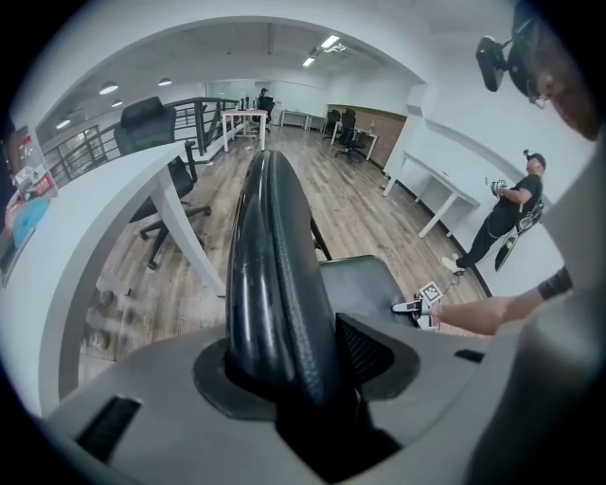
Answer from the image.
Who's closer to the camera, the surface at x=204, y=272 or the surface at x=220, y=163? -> Of the surface at x=204, y=272 and the surface at x=220, y=163, the one in front from the camera's view is the surface at x=204, y=272.
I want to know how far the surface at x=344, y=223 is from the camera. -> Looking through the camera, the surface at x=344, y=223 is about 1.40 metres away.
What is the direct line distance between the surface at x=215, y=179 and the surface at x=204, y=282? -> A string stretched from the surface at x=215, y=179 to the surface at x=204, y=282 would measure 1.41 metres.
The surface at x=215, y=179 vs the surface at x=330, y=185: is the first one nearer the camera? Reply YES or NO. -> YES.
